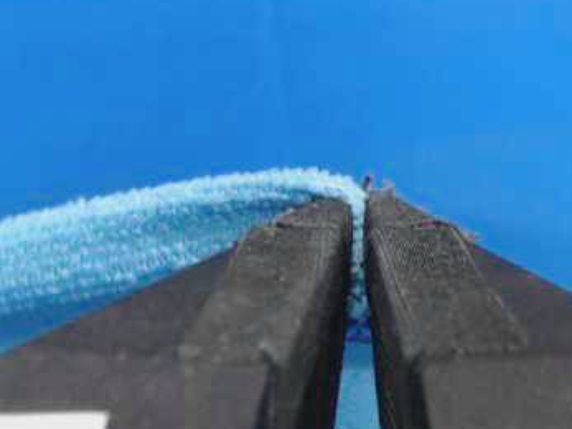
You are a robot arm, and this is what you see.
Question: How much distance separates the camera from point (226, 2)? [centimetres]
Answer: ~35.5 cm.

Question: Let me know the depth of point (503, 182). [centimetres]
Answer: ~31.1 cm.

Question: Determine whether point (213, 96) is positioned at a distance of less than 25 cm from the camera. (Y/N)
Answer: N.

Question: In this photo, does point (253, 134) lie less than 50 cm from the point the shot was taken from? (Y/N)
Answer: Y.

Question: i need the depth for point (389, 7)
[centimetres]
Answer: ~34.7 cm.

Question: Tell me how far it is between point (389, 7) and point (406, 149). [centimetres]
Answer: ~5.6 cm.

